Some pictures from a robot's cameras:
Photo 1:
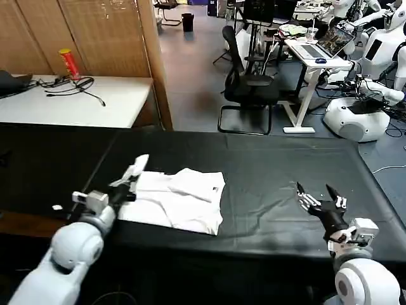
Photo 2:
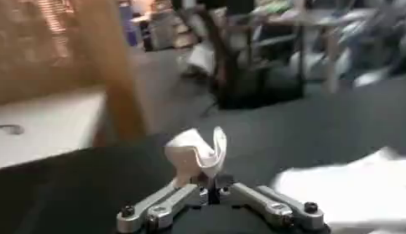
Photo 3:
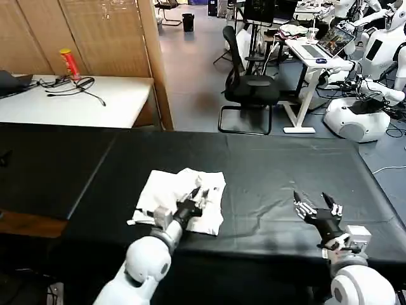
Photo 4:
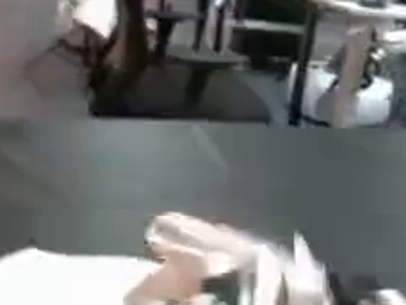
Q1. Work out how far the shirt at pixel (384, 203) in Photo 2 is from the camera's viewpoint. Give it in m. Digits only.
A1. 0.33

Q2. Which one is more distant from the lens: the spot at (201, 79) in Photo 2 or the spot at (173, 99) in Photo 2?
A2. spot at (201, 79) in Photo 2

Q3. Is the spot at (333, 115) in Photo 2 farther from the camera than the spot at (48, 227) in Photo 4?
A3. yes

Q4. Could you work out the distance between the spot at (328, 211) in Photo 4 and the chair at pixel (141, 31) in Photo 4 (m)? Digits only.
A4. 1.18

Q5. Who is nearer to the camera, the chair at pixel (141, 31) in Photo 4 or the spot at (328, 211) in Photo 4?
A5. spot at (328, 211) in Photo 4

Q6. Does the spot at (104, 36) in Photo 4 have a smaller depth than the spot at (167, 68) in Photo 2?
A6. yes

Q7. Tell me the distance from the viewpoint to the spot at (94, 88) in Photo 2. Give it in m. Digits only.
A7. 1.15

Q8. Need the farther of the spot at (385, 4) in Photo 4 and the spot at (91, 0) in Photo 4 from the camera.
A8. spot at (91, 0) in Photo 4

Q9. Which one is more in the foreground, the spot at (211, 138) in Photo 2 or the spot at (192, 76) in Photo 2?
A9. spot at (211, 138) in Photo 2

